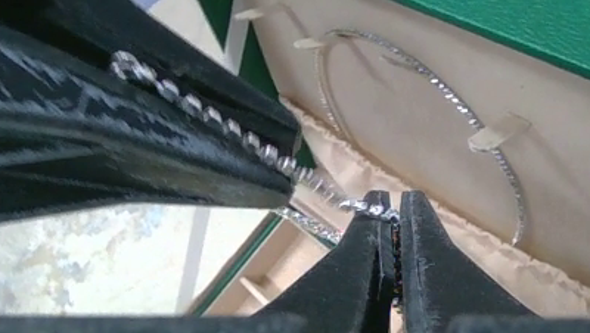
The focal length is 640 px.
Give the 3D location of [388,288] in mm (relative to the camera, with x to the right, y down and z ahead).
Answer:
(13, 17, 88)

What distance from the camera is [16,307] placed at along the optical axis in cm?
52.2

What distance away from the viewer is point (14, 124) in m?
0.090

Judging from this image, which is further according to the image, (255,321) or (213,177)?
(213,177)

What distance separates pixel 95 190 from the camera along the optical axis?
12.5 cm

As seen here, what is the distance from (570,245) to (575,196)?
1.10 inches

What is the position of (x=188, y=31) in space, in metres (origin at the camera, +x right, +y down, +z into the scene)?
(-0.094, -0.123, 0.599)

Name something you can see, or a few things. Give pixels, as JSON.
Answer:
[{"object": "silvery twisted chain", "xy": [208, 115]}, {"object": "thin silver necklace", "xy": [474, 120]}]

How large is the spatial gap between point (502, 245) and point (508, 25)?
0.397 feet

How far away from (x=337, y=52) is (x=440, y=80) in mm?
56

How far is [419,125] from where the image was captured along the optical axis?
23.3cm

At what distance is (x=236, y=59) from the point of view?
0.297 metres

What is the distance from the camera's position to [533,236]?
0.221 m

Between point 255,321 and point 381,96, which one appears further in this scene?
point 381,96

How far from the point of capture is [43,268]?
0.529m

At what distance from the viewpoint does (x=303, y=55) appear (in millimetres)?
272

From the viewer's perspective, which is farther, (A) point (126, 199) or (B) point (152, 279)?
(B) point (152, 279)
